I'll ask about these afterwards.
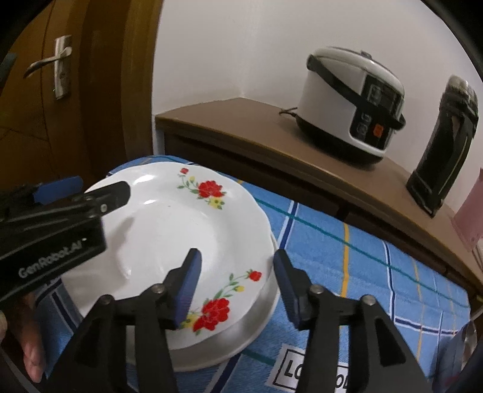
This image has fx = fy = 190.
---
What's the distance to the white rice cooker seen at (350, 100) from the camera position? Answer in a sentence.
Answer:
The white rice cooker seen at (350, 100) sits 20.5 centimeters from the camera.
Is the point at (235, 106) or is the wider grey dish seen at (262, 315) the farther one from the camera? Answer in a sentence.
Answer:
Comparing the wider grey dish seen at (262, 315) and the point at (235, 106), the more distant object is the point at (235, 106).
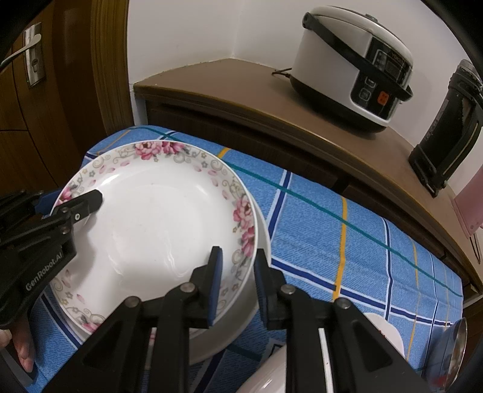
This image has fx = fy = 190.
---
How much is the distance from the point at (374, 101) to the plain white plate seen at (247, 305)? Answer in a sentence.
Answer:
The plain white plate seen at (247, 305) lies at a distance from the point at (374, 101) of about 30.1 centimeters.
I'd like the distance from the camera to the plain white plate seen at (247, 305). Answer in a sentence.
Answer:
The distance between the camera and the plain white plate seen at (247, 305) comes out to 11.2 centimeters.
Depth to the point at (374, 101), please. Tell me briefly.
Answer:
The point at (374, 101) is at a depth of 18.0 centimeters.
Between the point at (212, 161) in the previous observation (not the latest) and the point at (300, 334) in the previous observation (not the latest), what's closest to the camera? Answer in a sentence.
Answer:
From the camera's viewpoint, the closer of the point at (212, 161) in the previous observation (not the latest) and the point at (300, 334) in the previous observation (not the latest) is the point at (300, 334) in the previous observation (not the latest).
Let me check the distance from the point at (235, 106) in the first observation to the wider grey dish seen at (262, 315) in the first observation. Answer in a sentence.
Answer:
As the crow flies, the point at (235, 106) in the first observation to the wider grey dish seen at (262, 315) in the first observation is 46.2 centimeters.
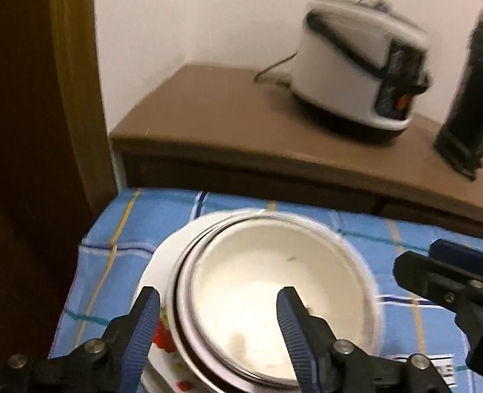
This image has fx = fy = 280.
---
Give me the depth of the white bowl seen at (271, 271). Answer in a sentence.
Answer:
The white bowl seen at (271, 271) sits 17.7 centimeters from the camera.
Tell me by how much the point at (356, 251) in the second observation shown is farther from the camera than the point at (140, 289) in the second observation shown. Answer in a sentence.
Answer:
The depth of the point at (356, 251) in the second observation shown exceeds that of the point at (140, 289) in the second observation shown by 4.6 centimeters.
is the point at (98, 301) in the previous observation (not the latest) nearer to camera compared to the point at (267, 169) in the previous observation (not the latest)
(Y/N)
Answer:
Y
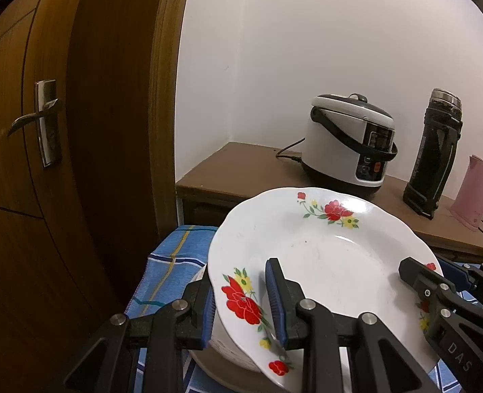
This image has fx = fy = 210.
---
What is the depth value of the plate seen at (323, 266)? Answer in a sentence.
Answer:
Seen from the camera, the plate seen at (323, 266) lies at a depth of 13.9 centimeters.
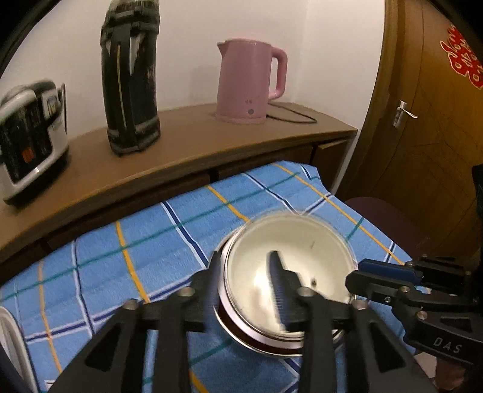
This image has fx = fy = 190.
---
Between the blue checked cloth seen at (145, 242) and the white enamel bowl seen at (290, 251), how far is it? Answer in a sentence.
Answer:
In the real scene, the white enamel bowl seen at (290, 251) and the blue checked cloth seen at (145, 242) are separated by 17.1 centimeters, point to point.
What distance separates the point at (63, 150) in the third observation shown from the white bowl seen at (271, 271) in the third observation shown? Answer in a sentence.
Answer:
The segment joining the point at (63, 150) in the third observation shown and the white bowl seen at (271, 271) in the third observation shown has a length of 23.1 centimeters.
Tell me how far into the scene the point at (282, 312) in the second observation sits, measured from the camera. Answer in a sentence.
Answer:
Looking through the camera, the point at (282, 312) in the second observation is about 6.5 centimeters away.
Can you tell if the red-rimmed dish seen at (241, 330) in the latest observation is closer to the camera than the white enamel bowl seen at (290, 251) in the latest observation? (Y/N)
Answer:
Y
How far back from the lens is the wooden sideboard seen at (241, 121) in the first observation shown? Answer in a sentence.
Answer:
The distance between the lens and the wooden sideboard seen at (241, 121) in the first observation shown is 33.3 centimeters.
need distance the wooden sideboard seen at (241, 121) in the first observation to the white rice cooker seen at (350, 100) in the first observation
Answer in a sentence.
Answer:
The distance from the wooden sideboard seen at (241, 121) in the first observation to the white rice cooker seen at (350, 100) in the first observation is 20.7 centimeters.
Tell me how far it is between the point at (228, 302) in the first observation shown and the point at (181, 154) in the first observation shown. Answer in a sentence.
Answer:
Going straight from the point at (228, 302) in the first observation shown to the point at (181, 154) in the first observation shown covers 29.1 centimeters.
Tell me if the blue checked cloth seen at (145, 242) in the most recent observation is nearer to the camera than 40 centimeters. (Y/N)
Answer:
Y
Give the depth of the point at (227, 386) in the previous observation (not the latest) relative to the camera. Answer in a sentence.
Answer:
The distance from the camera to the point at (227, 386) in the previous observation (not the latest) is 12.2 centimeters.
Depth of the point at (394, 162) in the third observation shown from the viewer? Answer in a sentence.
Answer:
The range from the camera to the point at (394, 162) in the third observation shown is 35.6 centimeters.
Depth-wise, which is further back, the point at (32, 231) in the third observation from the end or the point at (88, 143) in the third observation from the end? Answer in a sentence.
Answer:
Ranking the point at (32, 231) in the third observation from the end and the point at (88, 143) in the third observation from the end by depth, the farther comes out as the point at (32, 231) in the third observation from the end.
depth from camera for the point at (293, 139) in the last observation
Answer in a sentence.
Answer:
The camera is separated from the point at (293, 139) in the last observation by 42.2 centimeters.
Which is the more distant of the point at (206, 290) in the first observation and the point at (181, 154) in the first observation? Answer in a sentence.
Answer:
As for the point at (206, 290) in the first observation and the point at (181, 154) in the first observation, the farther away is the point at (181, 154) in the first observation.
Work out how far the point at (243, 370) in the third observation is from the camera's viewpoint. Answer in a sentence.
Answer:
The distance from the camera to the point at (243, 370) in the third observation is 10.2 centimeters.
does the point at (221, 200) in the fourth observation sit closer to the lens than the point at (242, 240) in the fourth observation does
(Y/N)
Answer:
N
